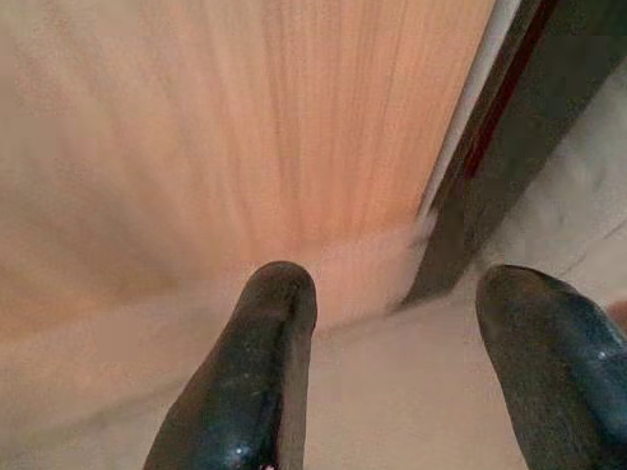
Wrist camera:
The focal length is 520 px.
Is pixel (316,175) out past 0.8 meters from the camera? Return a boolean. False
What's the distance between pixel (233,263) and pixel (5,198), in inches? About 7.3 inches, straight-line.
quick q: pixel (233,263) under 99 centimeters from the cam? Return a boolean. True
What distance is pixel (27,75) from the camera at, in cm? 21.3 centimeters.
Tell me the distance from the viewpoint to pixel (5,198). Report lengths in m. Its depth is about 0.270 meters.
